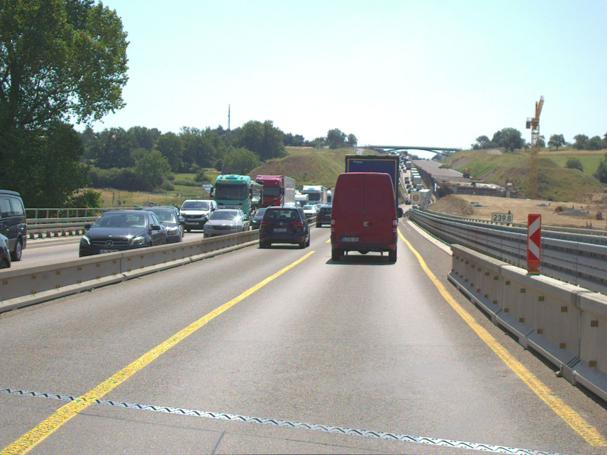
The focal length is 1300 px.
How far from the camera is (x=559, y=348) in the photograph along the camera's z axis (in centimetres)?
1311

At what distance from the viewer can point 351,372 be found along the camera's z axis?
1239cm

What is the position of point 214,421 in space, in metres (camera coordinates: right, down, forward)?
(-0.65, 1.39, 9.38)

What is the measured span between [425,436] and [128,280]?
17309mm

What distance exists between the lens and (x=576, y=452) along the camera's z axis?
839 cm

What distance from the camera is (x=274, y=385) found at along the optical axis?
11.4 meters

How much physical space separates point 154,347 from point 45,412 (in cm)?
470

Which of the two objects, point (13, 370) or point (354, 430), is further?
point (13, 370)

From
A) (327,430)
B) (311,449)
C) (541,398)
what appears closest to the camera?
(311,449)

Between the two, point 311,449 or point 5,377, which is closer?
point 311,449

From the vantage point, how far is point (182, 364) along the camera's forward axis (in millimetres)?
12611

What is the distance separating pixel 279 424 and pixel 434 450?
4.27ft

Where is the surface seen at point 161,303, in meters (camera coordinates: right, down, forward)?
(-2.23, 1.18, 20.39)

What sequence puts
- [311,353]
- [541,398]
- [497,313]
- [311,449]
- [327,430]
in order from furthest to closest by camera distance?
[497,313] > [311,353] > [541,398] > [327,430] > [311,449]

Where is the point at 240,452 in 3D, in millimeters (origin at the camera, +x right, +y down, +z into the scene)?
(-399, 1411, 8219)

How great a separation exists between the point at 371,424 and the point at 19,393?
3146 mm

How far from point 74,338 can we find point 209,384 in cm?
408

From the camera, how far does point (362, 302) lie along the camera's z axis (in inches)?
852

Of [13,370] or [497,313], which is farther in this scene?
[497,313]

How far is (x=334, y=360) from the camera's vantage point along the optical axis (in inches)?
520

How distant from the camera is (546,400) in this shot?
35.0 ft

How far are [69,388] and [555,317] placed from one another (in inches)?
217

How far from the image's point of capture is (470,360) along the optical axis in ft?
44.0
